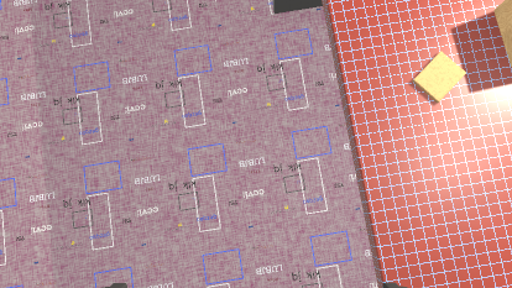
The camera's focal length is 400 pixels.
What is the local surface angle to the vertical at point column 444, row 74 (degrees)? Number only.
90

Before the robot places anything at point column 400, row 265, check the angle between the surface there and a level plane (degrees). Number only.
0

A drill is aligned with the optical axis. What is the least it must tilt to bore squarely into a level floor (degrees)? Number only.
12

